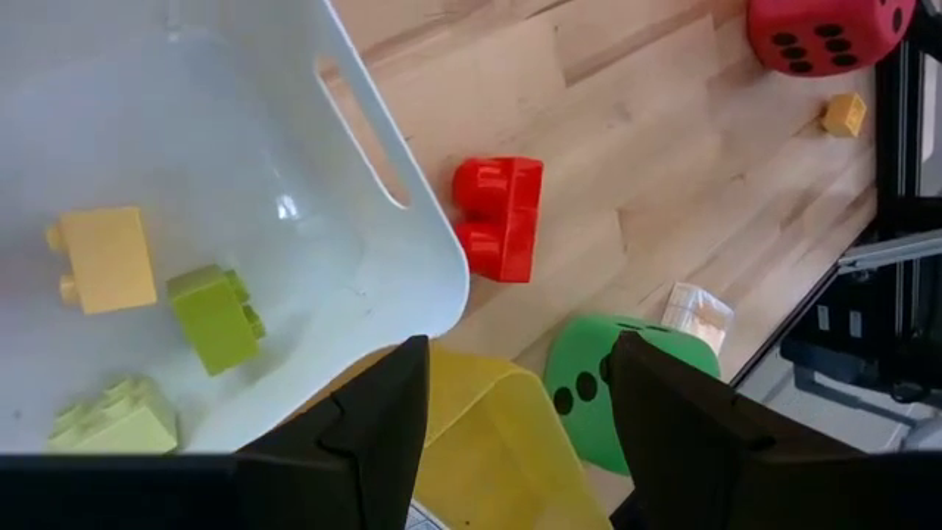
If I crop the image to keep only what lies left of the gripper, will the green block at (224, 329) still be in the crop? yes
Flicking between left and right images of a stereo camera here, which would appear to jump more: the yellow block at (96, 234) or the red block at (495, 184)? the yellow block
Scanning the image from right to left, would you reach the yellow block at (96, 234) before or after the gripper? after
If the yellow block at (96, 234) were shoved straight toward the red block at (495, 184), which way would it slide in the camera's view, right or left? right
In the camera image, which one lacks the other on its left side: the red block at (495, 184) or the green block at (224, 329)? the green block
